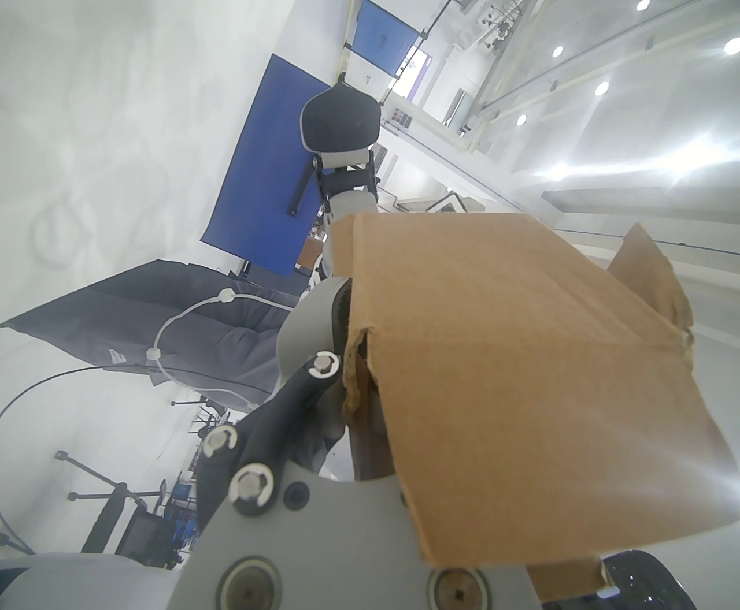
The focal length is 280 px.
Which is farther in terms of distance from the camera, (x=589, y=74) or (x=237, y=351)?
(x=589, y=74)

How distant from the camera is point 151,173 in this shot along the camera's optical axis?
28.3 cm

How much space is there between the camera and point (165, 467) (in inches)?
131.57

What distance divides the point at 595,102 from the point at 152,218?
610.5 cm

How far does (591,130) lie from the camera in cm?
411.4

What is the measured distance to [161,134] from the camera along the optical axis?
27.0 centimetres

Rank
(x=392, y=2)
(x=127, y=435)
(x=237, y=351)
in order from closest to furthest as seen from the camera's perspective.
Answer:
(x=237, y=351), (x=127, y=435), (x=392, y=2)

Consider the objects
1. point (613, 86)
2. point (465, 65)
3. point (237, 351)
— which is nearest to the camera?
point (237, 351)

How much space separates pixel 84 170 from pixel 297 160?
1.392 feet

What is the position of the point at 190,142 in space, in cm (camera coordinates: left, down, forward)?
(21.1, -20.2, 33.3)

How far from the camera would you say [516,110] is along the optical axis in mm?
5083

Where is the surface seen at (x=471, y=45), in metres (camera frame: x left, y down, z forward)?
(-2.235, -5.181, 5.186)

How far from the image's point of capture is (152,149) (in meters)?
0.267

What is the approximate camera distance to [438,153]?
18.333 ft

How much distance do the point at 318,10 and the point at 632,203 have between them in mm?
4930

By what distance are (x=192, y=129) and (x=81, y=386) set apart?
74.89 inches

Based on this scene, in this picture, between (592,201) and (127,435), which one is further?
(592,201)

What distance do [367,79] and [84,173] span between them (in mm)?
6034

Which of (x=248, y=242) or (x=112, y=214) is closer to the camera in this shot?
(x=112, y=214)

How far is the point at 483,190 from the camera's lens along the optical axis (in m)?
5.713

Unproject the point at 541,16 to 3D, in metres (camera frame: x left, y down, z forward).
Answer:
(-3.201, -5.060, 4.313)

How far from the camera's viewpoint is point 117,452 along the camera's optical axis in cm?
212.9

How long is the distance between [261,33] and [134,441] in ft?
10.674
